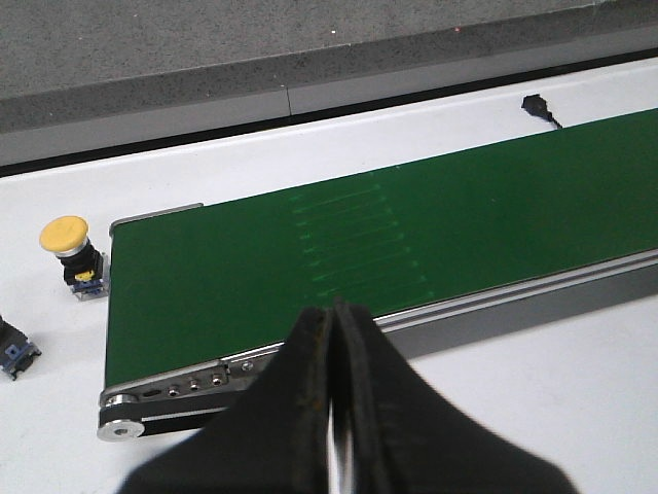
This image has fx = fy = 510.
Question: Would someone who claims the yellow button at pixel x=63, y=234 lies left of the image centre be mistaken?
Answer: No.

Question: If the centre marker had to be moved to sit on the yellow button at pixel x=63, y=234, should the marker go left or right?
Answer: Left.

